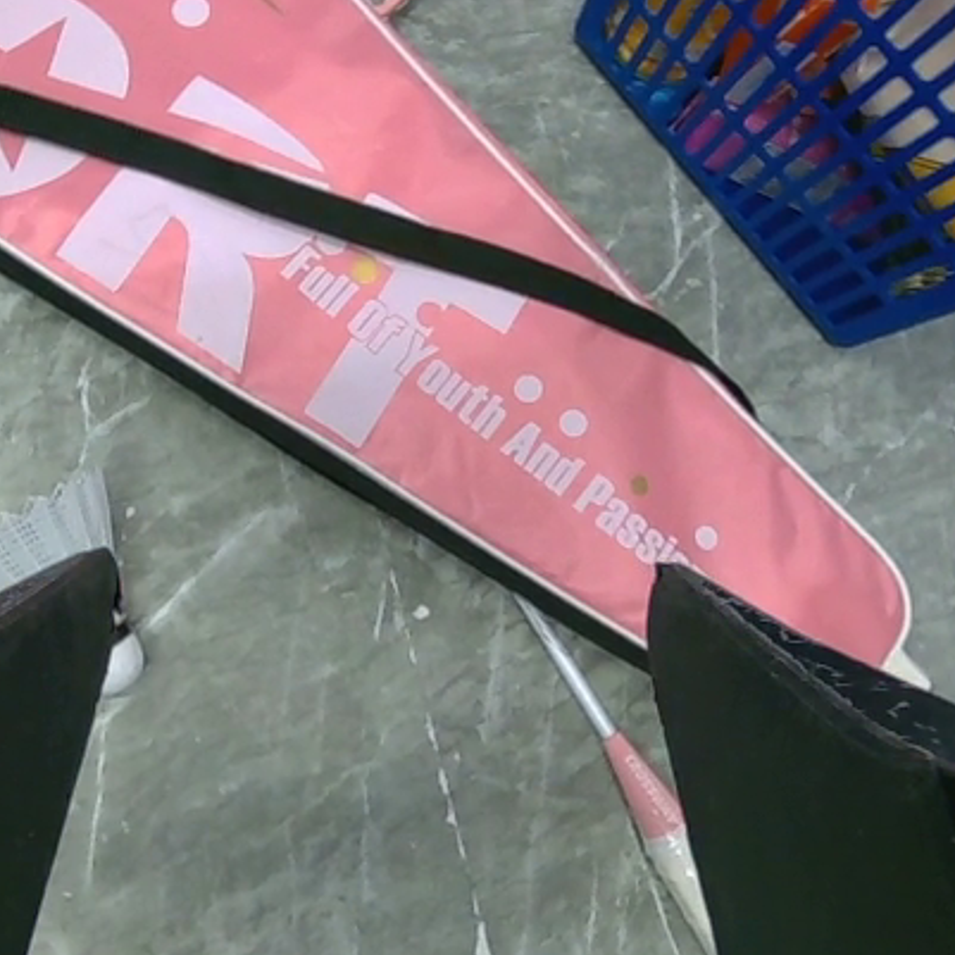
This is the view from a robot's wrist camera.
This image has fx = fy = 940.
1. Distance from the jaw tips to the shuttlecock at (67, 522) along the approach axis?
0.130 m
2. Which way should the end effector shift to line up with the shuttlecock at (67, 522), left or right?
Left
